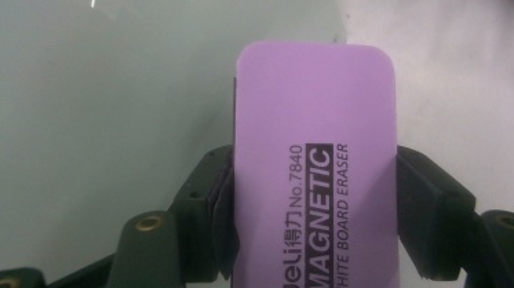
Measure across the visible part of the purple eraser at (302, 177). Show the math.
Actual span ~ 4.3 cm
Endpoints: (234, 177), (394, 177)
Apparent span = 394 - 234 = 160 px
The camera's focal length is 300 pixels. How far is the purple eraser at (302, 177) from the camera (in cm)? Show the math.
Depth = focal length * actual span / apparent span = 300 * 4.3 / 160 = 8.1 cm
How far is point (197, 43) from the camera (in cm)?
12.2
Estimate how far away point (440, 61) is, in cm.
22.2
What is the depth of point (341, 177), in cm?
8.0
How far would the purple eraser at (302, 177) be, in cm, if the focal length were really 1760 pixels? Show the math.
Depth = focal length * actual span / apparent span = 1760 * 4.3 / 160 = 47.3 cm
